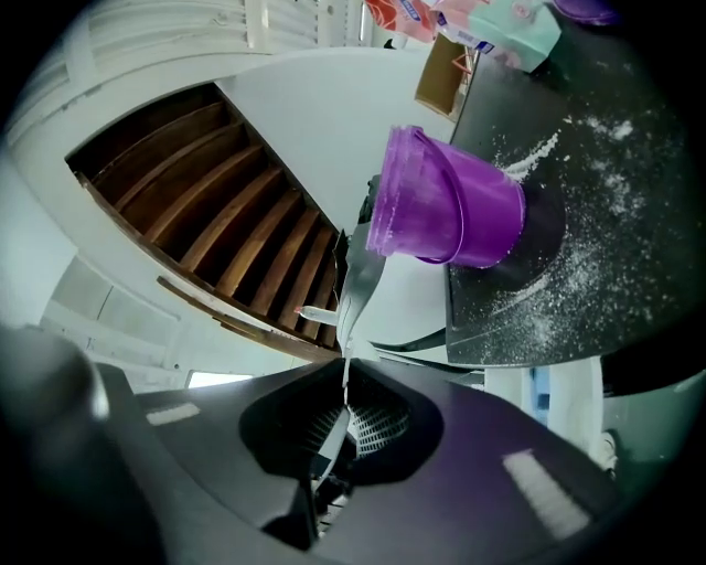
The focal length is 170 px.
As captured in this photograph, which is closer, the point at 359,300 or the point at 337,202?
the point at 359,300

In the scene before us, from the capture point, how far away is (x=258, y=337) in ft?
4.607

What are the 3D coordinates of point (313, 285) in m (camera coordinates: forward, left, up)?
(1.575, 0.353, -0.078)

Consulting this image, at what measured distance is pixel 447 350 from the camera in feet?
0.740

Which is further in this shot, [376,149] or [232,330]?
[232,330]

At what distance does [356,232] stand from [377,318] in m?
0.306

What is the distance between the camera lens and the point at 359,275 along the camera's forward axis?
1.591 ft

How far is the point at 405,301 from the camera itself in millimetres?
449

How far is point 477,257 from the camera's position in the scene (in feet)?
0.553

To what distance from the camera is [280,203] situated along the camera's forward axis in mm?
1346

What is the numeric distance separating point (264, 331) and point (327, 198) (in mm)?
1421

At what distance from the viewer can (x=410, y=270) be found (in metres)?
0.460

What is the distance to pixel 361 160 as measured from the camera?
1.182 m

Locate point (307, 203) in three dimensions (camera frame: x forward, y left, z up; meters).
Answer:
(1.591, 0.442, 0.750)

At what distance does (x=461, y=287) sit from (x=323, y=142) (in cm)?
143.8

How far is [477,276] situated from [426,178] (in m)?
0.158

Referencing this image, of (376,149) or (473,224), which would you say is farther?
(376,149)

